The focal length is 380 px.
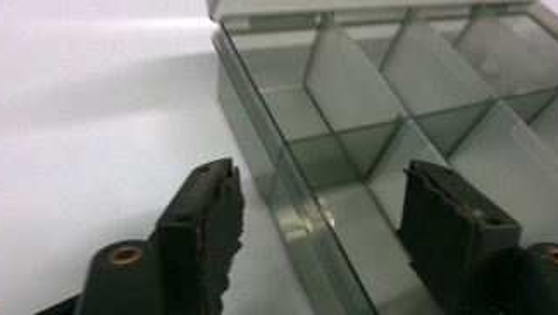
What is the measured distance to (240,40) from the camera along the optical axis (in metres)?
0.158

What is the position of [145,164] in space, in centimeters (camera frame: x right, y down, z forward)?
(-5.3, 0.3, 14.9)

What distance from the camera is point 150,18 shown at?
8.12 inches

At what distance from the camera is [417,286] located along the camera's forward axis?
136mm

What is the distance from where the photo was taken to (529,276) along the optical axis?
0.061m

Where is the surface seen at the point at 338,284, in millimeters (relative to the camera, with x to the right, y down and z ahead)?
(15, 33, 95)

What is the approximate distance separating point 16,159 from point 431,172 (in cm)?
14.3

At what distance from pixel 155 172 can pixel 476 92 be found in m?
0.137

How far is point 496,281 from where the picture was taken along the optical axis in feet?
0.231

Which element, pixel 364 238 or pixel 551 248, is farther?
pixel 364 238

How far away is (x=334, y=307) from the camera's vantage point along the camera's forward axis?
0.370ft

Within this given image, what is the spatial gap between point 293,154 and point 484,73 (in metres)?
0.148

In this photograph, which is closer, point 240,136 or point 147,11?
point 240,136

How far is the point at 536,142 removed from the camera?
0.138 metres

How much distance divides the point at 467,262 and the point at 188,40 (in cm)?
17.5

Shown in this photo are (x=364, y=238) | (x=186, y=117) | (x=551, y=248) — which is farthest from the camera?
(x=186, y=117)

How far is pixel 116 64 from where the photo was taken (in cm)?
17.9

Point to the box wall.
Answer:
(300,221)
